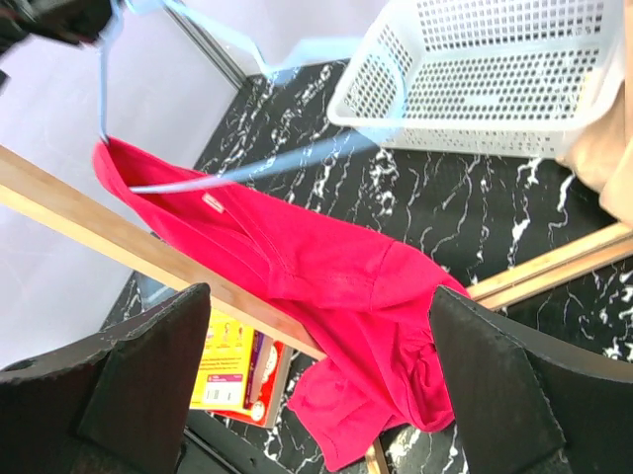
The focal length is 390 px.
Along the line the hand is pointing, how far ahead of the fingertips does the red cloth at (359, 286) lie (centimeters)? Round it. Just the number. 15
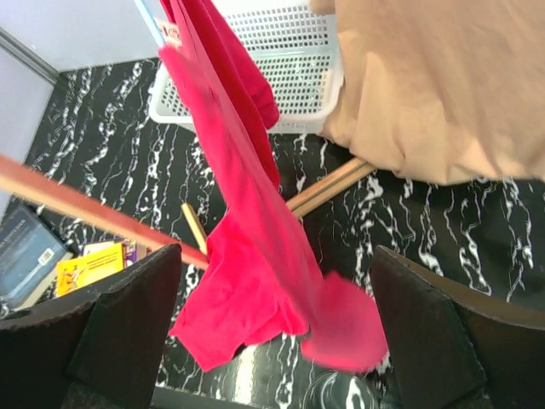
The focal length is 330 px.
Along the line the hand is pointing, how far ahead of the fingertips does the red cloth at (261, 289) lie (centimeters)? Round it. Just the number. 15
